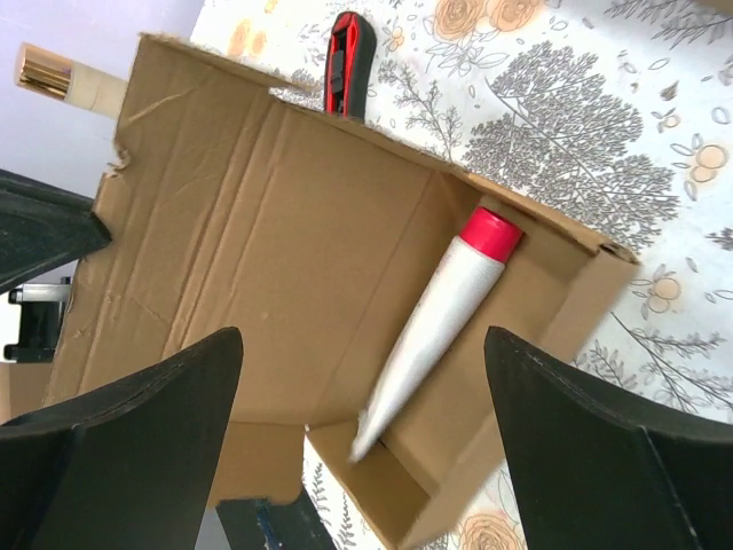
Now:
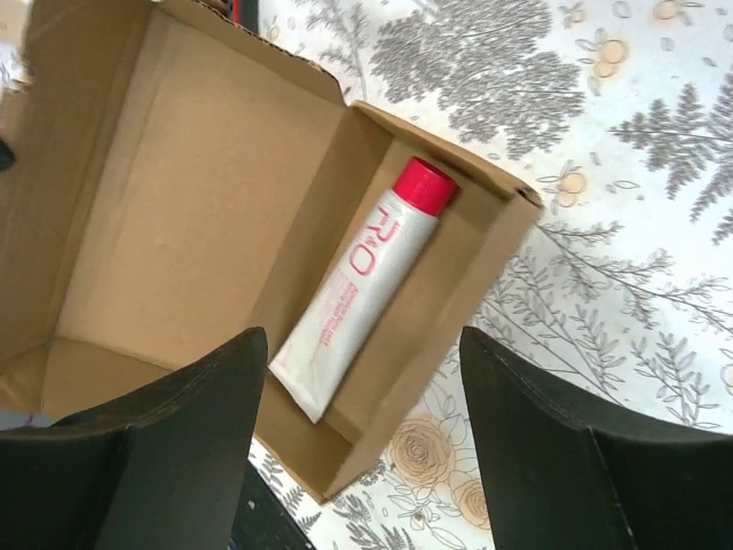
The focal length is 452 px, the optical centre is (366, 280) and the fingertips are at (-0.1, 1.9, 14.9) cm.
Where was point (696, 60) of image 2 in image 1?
out of view
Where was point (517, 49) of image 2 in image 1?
[606, 152]
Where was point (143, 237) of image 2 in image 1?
[251, 314]
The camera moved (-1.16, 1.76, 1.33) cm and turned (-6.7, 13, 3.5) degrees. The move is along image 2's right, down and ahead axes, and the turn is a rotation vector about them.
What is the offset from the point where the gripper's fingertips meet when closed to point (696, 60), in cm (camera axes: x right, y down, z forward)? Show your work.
Same point in image 1: out of view, so can't triangulate
Depth by eye: about 18.7 cm
Right of the camera: about 13.9 cm
Down from the camera: about -9.2 cm
From the fingertips = (right, down, depth) - fingertips = (13.9, -9.2, 18.7) - (-0.1, 1.9, 14.9) = (14.0, -11.1, 3.8) cm
Between the fingers? no
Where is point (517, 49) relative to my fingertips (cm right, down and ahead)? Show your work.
Same point in image 1: (606, 152)
Lens distortion: small
With the camera's turn undone = (606, 152) rotated by (6.7, -13, -3.5) degrees = (484, 96)
Disparity in y = 96 - 49 = 47 px
Pixels from centre = 96 - 280 = -184 px
Depth = (focal length * move down - pixels from centre * move ahead) / disparity = (452 * 1.76 - (-184) * 1.33) / 47 = (795.52 - (-244.72)) / 47 = 1040.24 / 47 = 22.1 cm
Right of the camera = (x - centre x) * depth / focal length = (517 - 366) * 22.1 / 452 = 7.4 cm
Down from the camera = (y - centre y) * depth / focal length = (49 - 280) * 22.1 / 452 = -11.3 cm
From the fingertips = (right, down, depth) - fingertips = (7.4, -11.3, 22.1) - (-0.1, 1.9, 14.9) = (7.5, -13.2, 7.2) cm
Between the fingers? no
